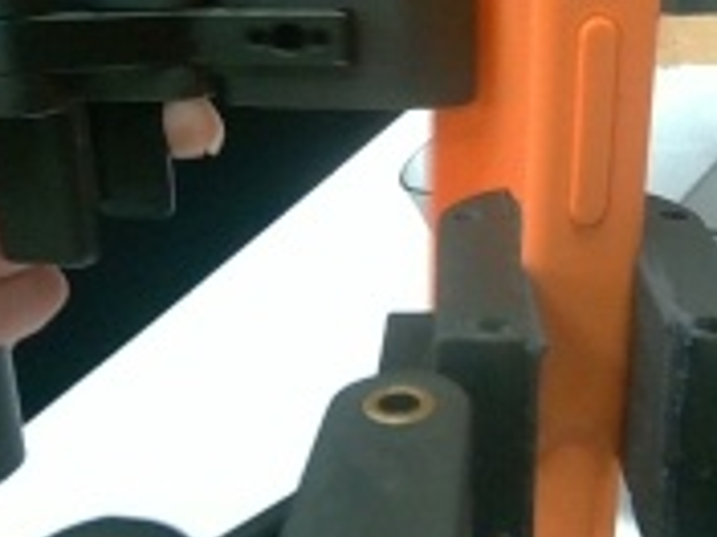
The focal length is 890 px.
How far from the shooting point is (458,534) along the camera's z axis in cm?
5.7

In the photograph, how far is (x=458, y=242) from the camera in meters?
0.094

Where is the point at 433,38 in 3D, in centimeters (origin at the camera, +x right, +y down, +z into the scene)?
(1.1, -3.4, 13.0)

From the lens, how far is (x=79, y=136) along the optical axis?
0.507 ft

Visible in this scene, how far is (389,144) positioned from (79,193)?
0.454 meters

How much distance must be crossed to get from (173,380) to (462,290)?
16.39 inches

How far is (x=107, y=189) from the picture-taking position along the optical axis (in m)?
0.182

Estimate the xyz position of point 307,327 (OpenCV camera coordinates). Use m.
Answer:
(-0.024, 0.029, 0.453)

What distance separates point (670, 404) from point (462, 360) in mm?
18

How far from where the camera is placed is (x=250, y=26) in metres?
0.132

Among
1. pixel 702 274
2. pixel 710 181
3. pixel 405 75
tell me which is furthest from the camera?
pixel 710 181

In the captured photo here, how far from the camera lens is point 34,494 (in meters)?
0.462

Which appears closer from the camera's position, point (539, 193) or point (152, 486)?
point (539, 193)

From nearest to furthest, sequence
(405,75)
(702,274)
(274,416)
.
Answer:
(702,274) → (405,75) → (274,416)

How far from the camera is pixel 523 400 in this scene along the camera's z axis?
0.076m

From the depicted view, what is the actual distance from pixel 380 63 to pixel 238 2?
0.078 feet

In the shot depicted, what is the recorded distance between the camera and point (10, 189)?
0.158 m

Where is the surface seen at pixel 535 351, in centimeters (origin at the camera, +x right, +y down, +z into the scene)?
(1.5, 0.7, 7.4)

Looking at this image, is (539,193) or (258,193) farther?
(258,193)

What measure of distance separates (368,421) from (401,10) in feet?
0.256

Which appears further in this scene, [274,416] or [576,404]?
[274,416]

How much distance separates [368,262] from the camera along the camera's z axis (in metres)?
0.477

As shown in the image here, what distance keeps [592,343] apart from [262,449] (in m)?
0.317
